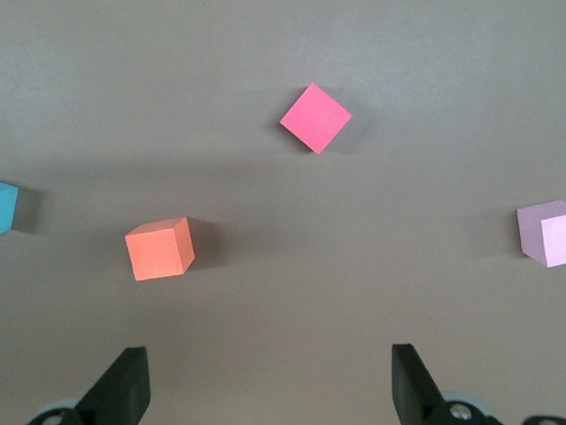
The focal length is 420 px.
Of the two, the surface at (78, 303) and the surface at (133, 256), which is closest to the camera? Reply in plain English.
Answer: That's the surface at (133, 256).
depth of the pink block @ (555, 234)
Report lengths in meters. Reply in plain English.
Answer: 0.495 m or so.
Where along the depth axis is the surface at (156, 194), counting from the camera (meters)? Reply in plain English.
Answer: It's roughly 0.555 m from the lens.
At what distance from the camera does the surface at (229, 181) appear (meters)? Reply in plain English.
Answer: Its depth is about 0.547 m.
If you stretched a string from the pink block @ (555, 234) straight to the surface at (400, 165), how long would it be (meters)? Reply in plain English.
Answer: ~0.207 m
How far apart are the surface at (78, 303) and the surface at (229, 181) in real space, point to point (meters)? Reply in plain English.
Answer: It comes to 0.280 m.
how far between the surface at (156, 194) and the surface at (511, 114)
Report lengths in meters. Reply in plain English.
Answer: Estimated: 0.474 m.
